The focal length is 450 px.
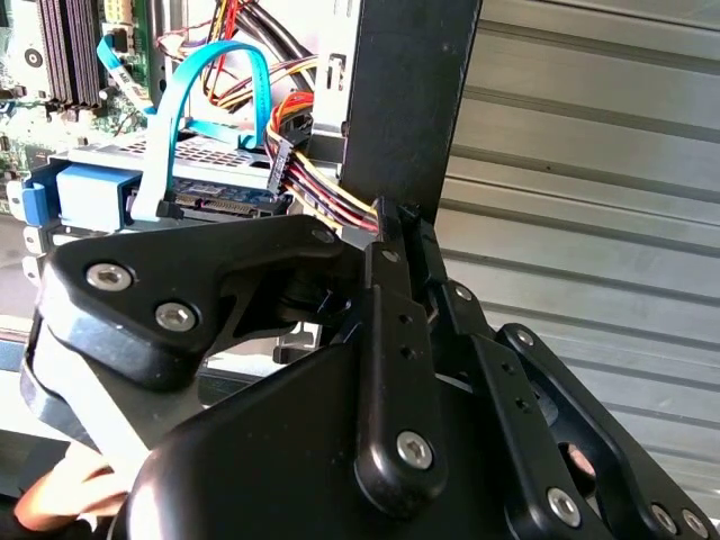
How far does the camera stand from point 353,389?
0.260 ft

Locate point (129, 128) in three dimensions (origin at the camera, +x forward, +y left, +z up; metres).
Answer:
(0.317, 0.164, 0.100)

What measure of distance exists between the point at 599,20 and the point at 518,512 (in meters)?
0.320

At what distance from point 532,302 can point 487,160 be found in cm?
12.7

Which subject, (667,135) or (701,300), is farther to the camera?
(701,300)

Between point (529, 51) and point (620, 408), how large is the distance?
326mm

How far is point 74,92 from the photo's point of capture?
0.305 m

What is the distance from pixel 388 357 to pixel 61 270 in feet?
0.186

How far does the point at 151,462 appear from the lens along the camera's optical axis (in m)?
0.056

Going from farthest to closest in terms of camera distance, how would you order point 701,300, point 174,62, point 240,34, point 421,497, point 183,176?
point 701,300 → point 174,62 → point 240,34 → point 183,176 → point 421,497

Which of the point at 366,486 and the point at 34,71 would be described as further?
the point at 34,71

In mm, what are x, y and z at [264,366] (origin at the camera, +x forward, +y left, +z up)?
(206, 43, -45)

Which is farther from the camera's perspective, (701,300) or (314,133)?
(701,300)

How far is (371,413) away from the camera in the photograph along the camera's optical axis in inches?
2.72

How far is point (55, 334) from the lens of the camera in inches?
2.84

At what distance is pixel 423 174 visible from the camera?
0.510 feet

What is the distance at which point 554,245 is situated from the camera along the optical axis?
0.349 meters

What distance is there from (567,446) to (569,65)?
278 millimetres

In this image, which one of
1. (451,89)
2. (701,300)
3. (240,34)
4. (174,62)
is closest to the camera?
(451,89)

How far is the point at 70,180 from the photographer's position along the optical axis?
18.7 centimetres

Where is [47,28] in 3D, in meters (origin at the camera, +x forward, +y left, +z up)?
(0.290, 0.204, 0.157)

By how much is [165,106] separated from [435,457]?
0.138 meters

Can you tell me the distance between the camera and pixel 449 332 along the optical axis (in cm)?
11.2
